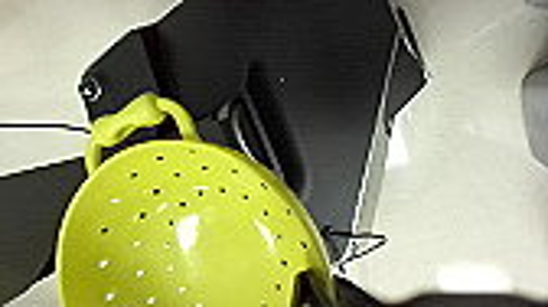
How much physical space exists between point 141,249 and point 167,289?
0.97 inches

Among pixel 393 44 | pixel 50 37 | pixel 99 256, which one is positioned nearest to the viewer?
pixel 99 256

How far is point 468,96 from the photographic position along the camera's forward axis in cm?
62.7

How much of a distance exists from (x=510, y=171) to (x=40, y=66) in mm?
1520

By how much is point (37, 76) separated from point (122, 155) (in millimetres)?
1343

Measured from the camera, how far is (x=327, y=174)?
431 millimetres

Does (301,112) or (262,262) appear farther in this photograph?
(301,112)

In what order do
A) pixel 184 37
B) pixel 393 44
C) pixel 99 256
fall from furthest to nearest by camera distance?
1. pixel 184 37
2. pixel 393 44
3. pixel 99 256

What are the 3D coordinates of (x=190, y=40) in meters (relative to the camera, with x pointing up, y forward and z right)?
(0.220, 0.574, -0.160)

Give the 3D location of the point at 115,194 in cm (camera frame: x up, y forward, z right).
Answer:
(-2.0, 14.5, -7.7)

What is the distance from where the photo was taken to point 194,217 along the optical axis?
158 mm

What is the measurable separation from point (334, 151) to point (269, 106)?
0.123 metres

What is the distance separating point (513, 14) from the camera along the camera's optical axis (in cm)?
57.4

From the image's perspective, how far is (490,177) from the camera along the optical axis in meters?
0.646

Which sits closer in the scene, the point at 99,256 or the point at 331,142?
the point at 99,256

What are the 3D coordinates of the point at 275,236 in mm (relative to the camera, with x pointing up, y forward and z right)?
(-41, 145, 1)

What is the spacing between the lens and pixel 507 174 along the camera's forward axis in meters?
0.633

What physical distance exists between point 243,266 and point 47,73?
1.321 metres

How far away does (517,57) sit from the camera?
1.924ft

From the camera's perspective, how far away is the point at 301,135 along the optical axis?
0.443 meters

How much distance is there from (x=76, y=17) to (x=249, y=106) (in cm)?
92.0

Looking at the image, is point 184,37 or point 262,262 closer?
point 262,262

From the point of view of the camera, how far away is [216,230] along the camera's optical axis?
0.156 metres
